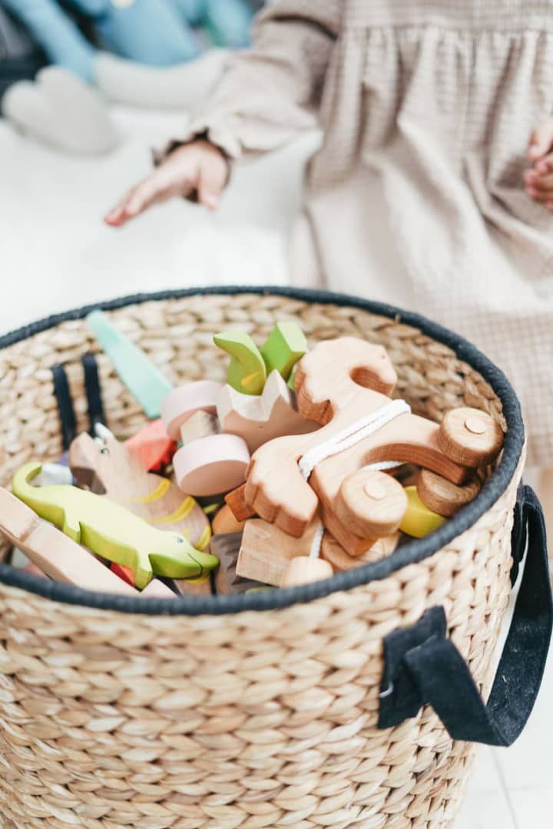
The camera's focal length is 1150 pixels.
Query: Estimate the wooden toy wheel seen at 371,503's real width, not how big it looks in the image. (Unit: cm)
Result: 4.2 cm
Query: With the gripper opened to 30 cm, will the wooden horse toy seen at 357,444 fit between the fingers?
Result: yes
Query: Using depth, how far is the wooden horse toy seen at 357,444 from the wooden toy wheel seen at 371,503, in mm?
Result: 91 mm
